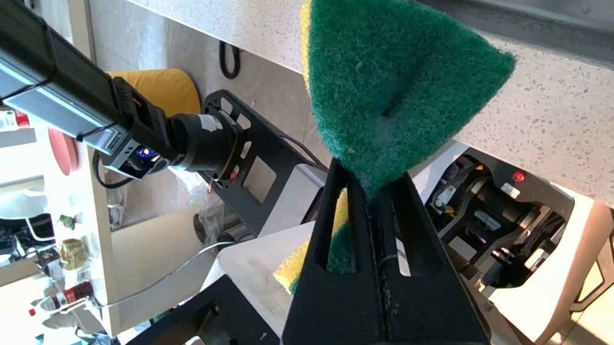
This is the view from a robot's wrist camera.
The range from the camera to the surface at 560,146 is 0.31 m.
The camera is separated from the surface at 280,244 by 0.35 m.
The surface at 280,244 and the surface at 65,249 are 1.52 m apart.
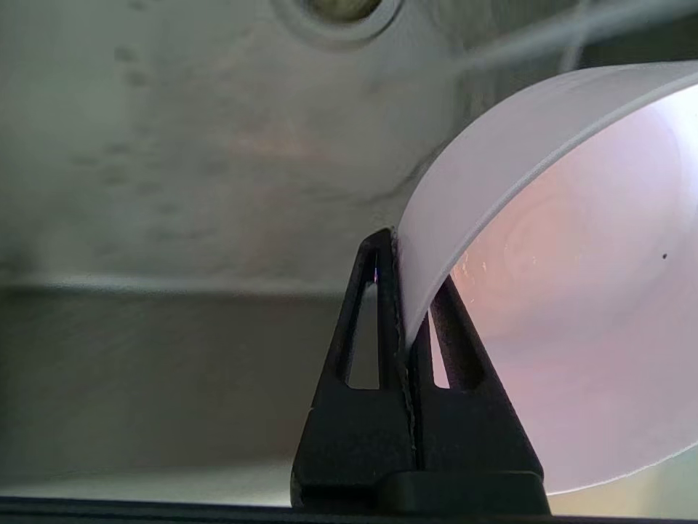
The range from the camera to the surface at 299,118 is 0.39 m.
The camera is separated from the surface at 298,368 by 0.33 m.
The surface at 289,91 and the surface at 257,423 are 0.25 m apart.
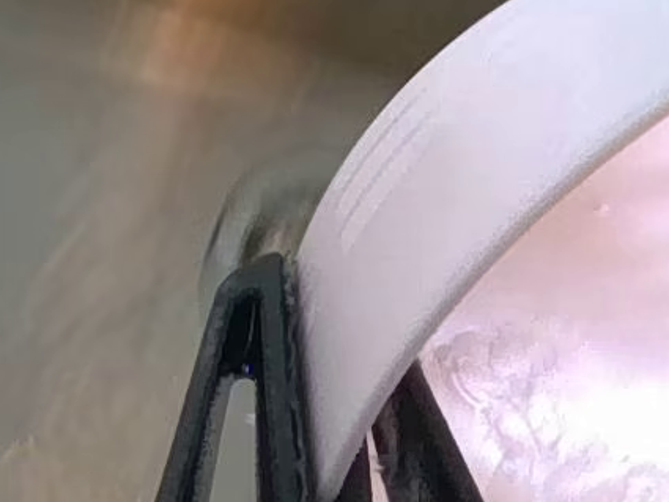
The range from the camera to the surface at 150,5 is 0.51 m.
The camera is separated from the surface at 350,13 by 0.51 m.
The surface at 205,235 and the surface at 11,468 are 0.16 m apart.
